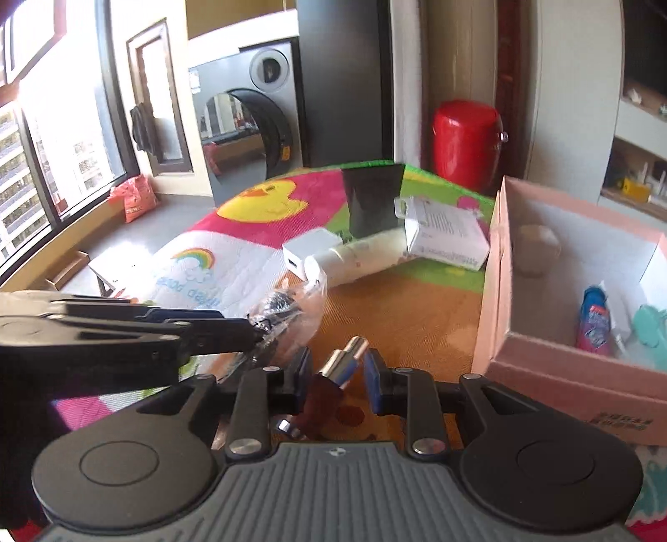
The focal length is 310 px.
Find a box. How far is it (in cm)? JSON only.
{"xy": [441, 232], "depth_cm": 23.8}
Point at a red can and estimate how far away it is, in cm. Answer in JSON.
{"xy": [469, 136], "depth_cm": 88.6}
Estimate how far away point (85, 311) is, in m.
0.132
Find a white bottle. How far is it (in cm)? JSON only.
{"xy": [344, 264], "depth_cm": 22.8}
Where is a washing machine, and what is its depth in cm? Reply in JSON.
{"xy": [262, 106], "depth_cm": 108.3}
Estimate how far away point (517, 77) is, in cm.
115.9
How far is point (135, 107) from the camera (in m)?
1.399
